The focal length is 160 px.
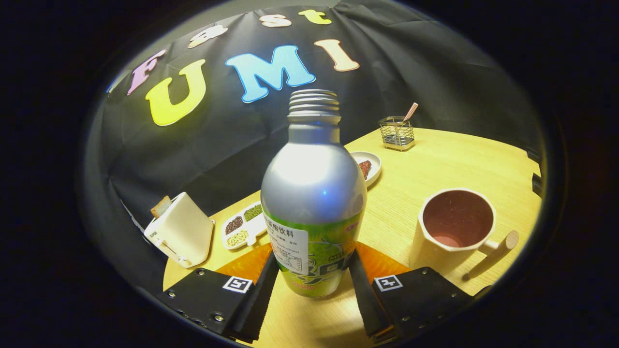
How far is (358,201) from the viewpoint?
8.0cm

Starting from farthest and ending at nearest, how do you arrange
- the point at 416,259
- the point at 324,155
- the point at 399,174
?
1. the point at 399,174
2. the point at 416,259
3. the point at 324,155

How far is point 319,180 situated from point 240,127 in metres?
0.563

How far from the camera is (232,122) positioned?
19.32 inches

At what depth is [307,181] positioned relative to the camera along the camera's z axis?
72 millimetres

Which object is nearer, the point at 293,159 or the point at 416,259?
the point at 293,159

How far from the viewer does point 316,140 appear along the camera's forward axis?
0.255 ft

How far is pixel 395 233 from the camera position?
0.669 feet

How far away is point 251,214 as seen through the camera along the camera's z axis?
359 mm

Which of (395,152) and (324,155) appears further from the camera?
(395,152)

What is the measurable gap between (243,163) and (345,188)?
1.833 ft

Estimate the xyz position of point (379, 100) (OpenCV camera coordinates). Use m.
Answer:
(0.382, -0.532, 0.758)

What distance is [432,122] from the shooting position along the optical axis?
0.709 metres

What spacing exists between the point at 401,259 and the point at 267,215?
0.189m

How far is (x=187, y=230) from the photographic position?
9.54 inches

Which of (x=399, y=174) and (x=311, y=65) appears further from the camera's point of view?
(x=311, y=65)

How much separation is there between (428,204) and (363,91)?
0.824 m

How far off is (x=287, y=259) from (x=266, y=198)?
5.2cm

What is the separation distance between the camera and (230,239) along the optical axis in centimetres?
28.7

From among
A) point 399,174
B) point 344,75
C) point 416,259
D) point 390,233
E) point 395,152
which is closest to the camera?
point 416,259

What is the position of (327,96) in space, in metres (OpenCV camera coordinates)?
(0.007, -0.051, 0.073)

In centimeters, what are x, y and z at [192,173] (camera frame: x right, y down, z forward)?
(-45.7, -2.8, 46.5)

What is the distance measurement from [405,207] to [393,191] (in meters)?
0.055
